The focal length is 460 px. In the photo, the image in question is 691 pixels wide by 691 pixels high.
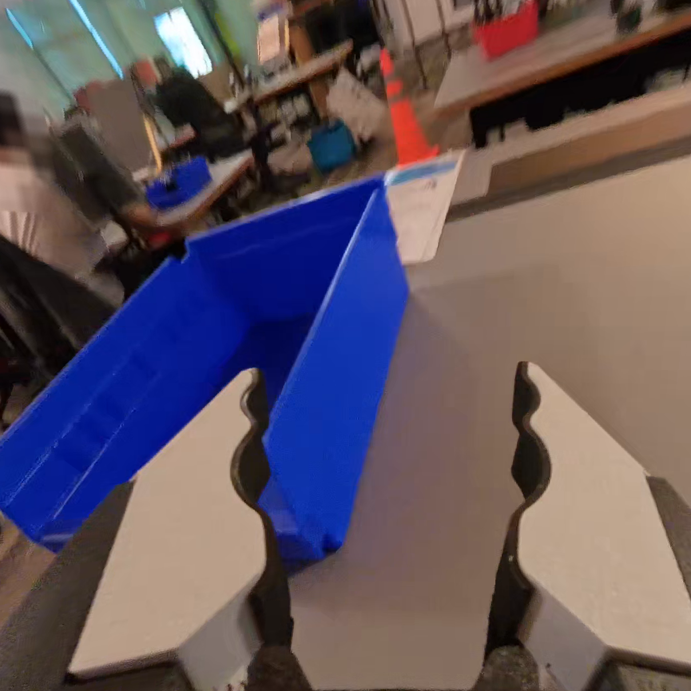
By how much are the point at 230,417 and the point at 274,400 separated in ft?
0.953

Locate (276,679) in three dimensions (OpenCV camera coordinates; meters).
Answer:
(-0.009, 0.042, 0.053)

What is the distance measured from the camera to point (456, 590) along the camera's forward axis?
20.2 centimetres

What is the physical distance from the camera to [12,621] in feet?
0.213

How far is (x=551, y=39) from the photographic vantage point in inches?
67.13

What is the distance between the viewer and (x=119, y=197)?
73.17 inches

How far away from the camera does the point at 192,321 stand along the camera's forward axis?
0.460 metres

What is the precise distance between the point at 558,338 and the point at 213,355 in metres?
0.316

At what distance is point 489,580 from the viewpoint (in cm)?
19.9

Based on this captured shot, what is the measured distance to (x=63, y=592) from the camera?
0.068 m

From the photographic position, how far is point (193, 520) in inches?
3.15

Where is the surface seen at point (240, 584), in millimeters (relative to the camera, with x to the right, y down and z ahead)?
(-16, 37, 67)

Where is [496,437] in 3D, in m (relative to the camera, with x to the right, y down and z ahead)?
(0.092, 0.058, 0.264)

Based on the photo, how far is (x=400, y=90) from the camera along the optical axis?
3.377 m
